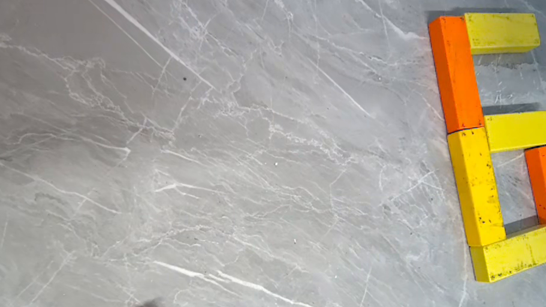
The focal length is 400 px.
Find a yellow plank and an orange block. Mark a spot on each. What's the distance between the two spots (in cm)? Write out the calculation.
Yellow plank: pixel (472, 163), depth ≈ 33.2 cm
Orange block: pixel (448, 29), depth ≈ 33.4 cm
Difference across the image ≈ 10.7 cm
Depth difference = 33.4 − 33.2 = 0.2 cm
Total distance = √(difference across the image² + depth difference²) = √(10.7² + 0.2²) = 10.7 cm
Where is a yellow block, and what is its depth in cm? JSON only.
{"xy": [500, 31], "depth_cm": 35.6}
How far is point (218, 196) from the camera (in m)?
0.266
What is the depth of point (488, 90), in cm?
36.7
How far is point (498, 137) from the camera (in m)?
0.346
